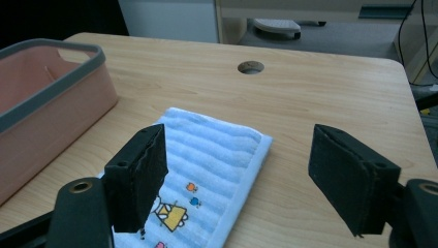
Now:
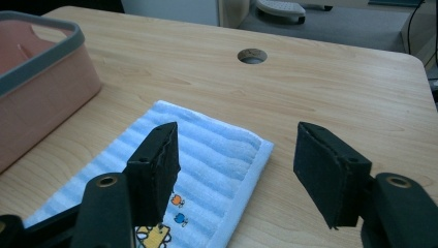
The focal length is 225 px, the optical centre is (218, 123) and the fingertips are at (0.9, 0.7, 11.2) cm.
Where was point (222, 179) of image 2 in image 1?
[229, 168]
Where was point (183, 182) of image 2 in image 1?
[195, 172]
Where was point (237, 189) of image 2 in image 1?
[242, 175]
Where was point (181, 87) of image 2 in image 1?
[188, 96]
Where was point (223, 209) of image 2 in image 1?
[231, 191]
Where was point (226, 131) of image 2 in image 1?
[231, 129]
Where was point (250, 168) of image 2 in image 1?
[253, 158]
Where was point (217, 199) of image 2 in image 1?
[226, 184]
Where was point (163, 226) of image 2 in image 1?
[180, 208]
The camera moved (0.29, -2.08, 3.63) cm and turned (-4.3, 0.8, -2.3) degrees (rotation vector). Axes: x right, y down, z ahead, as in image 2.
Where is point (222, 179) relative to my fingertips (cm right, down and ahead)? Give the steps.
Same point in image 1: (229, 168)
Lens distortion: small
With the camera's turn undone = (229, 168) rotated by (4.3, -0.8, 2.3) degrees = (224, 151)
Disparity in y = 151 - 179 = -28 px
Pixels from centre = 151 - 123 = 28 px
Depth = (focal length × move down - pixels from centre × move ahead) / disparity = (225 × (-2.08) - 28 × 3.63) / (-28) = (-468 - 101.64) / (-28) = -569.64 / (-28) = 20.3 cm
Right of the camera = (x - centre x) × depth / focal length = (222 - 218) × 20.3 / 225 = 0.4 cm
Down from the camera = (y - centre y) × depth / focal length = (179 - 123) × 20.3 / 225 = 5.1 cm
From the fingertips = (right, down, depth) - fingertips = (0.4, 5.1, 20.3) - (0.9, 0.7, 11.2) = (-0.5, 4.4, 9.1) cm
Between the fingers? no
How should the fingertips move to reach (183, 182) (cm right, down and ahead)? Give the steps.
Same point in image 1: (195, 172)
Lens distortion: small
With the camera's turn undone = (195, 172) rotated by (4.3, -0.8, 2.3) degrees = (191, 154)
Disparity in y = 154 - 182 = -28 px
Pixels from centre = 154 - 123 = 31 px
Depth = (focal length × move down - pixels from centre × move ahead) / disparity = (225 × (-2.08) - 31 × 3.63) / (-28) = (-468 - 112.53) / (-28) = -580.53 / (-28) = 20.7 cm
Right of the camera = (x - centre x) × depth / focal length = (183 - 218) × 20.7 / 225 = -3.2 cm
Down from the camera = (y - centre y) × depth / focal length = (182 - 123) × 20.7 / 225 = 5.4 cm
From the fingertips = (right, down, depth) - fingertips = (-3.2, 5.4, 20.7) - (0.9, 0.7, 11.2) = (-4.1, 4.7, 9.5) cm
Between the fingers? no
